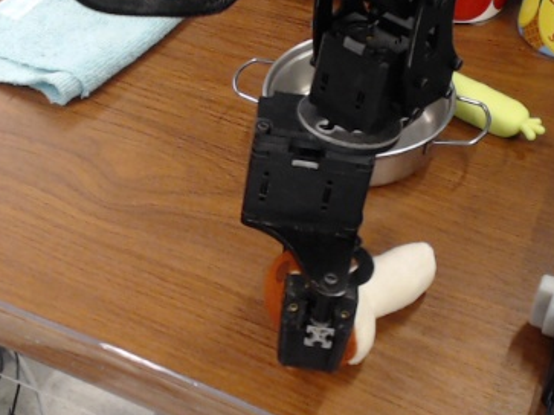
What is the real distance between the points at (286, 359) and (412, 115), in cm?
11.9
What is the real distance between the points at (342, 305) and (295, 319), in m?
0.020
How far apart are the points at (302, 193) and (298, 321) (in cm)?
5.1
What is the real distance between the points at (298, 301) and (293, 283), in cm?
0.8
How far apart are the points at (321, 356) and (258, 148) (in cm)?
9.8
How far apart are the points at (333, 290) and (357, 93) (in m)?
0.072
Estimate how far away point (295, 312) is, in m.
0.360
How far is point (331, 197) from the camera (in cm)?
35.6
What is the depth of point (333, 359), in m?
0.378
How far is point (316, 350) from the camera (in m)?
0.384
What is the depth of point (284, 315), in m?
0.362
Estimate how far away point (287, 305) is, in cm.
35.9
